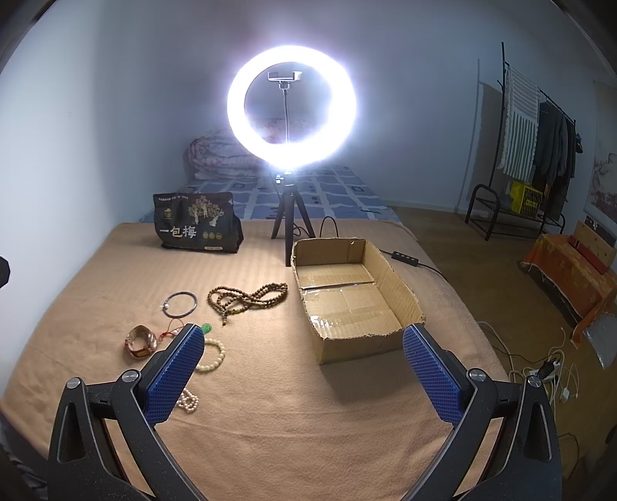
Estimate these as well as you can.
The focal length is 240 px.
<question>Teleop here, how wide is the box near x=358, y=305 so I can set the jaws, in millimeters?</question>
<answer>180 mm.</answer>
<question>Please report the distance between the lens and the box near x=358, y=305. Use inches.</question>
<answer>16.3 in.</answer>
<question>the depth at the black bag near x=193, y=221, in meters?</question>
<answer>0.532 m.</answer>
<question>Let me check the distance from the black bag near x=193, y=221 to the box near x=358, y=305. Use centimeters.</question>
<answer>42.3 cm.</answer>
